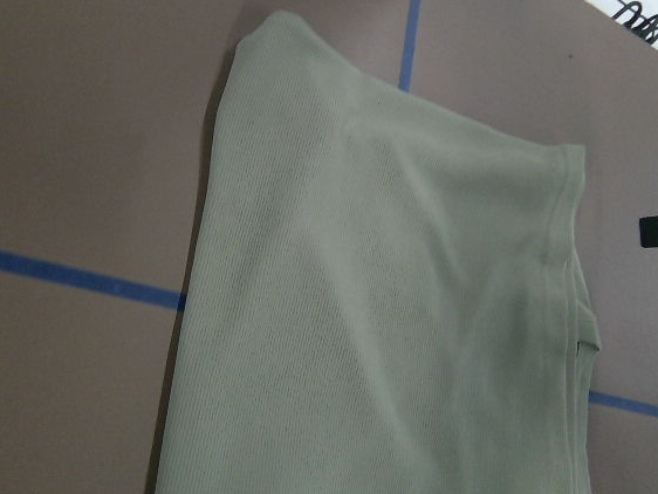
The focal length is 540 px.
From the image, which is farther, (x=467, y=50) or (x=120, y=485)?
(x=467, y=50)

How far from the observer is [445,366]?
38.9 centimetres

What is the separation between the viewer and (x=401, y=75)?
1.379 ft

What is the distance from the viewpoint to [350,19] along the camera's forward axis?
0.406 m

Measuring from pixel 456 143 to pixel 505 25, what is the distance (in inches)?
5.61

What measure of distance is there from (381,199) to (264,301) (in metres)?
0.118

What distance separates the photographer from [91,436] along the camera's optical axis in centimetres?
27.5

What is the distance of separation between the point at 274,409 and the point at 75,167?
0.177m

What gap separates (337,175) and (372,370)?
0.439 feet

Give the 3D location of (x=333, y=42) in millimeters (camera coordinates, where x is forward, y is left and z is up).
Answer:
(395, -3, 149)

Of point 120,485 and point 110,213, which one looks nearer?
point 120,485

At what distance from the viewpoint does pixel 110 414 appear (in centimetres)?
28.1

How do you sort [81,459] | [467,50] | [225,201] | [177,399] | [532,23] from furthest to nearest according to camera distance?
[532,23]
[467,50]
[225,201]
[177,399]
[81,459]

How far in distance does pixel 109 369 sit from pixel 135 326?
1.01 inches

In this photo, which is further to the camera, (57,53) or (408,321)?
(408,321)

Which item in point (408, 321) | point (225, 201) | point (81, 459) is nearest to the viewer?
point (81, 459)

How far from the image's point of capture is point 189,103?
332 mm

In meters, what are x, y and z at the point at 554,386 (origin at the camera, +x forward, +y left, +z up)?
(0.438, -0.179, -0.111)

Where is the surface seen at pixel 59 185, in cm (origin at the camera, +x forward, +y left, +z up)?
(28.8, 14.4, 3.3)

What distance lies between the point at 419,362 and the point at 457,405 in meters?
0.044

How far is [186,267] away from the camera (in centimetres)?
31.5

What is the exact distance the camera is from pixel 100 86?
0.307 m

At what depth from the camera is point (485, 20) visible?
47.9 cm
